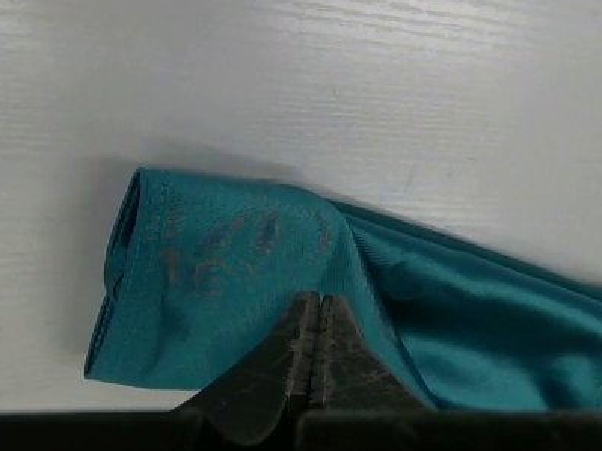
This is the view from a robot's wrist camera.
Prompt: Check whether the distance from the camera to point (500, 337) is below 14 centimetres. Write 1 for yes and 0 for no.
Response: 0

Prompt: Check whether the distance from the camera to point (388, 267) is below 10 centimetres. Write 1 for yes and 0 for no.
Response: 0

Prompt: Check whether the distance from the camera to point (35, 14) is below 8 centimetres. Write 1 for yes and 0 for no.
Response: 0

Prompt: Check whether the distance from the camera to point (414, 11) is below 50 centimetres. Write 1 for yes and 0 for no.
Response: 1

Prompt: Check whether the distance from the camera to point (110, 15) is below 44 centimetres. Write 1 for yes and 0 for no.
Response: 1

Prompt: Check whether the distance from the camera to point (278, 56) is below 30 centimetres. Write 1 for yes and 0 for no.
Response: 1

